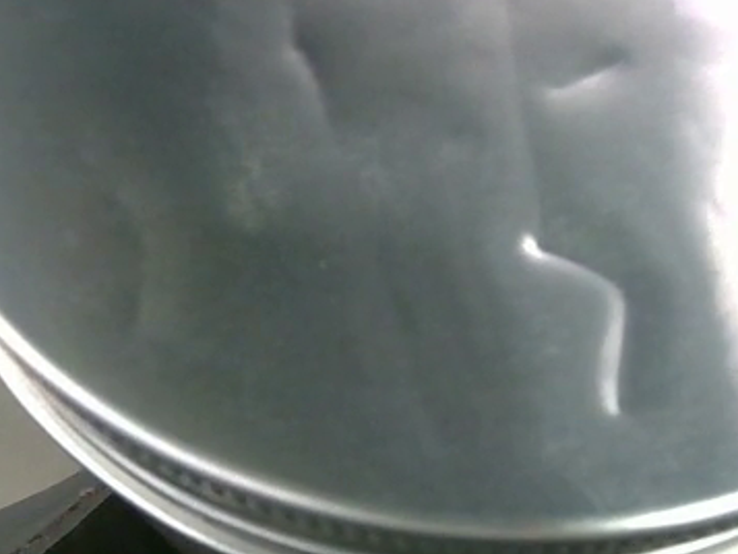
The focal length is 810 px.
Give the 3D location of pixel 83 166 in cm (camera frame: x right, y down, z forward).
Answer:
(-2.2, -0.8, 6.4)

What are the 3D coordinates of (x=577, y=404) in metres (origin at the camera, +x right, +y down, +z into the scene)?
(0.014, 0.009, 0.053)

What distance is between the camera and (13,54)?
6.8 centimetres

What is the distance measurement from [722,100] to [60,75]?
0.053 meters

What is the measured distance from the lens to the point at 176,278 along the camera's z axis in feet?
0.194

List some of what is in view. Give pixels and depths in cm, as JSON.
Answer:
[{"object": "silver lid", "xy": [453, 172], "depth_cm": 6.2}]

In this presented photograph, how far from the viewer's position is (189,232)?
6.1 centimetres

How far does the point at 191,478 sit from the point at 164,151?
2.5 centimetres

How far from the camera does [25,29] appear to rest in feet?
0.229

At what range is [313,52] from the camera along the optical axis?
0.224 feet

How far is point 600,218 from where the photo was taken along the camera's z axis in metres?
0.060

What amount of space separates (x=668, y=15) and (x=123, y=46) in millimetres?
45

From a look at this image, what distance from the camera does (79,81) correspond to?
67 millimetres

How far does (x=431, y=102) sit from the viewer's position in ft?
0.214
